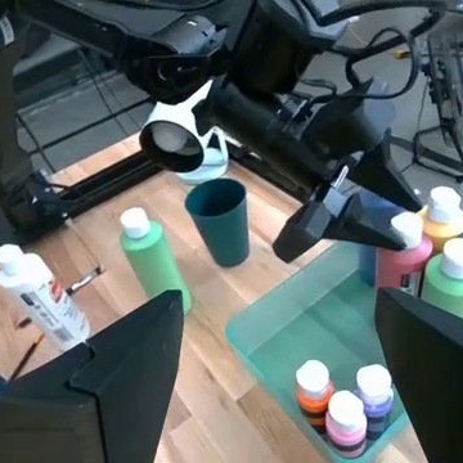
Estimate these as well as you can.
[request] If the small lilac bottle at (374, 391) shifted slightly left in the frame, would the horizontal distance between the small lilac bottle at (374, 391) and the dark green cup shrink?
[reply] yes
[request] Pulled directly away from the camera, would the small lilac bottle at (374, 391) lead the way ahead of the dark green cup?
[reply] no
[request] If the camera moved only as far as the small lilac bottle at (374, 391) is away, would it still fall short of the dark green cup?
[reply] yes
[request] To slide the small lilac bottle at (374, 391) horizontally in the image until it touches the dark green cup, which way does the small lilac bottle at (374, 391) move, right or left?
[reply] left
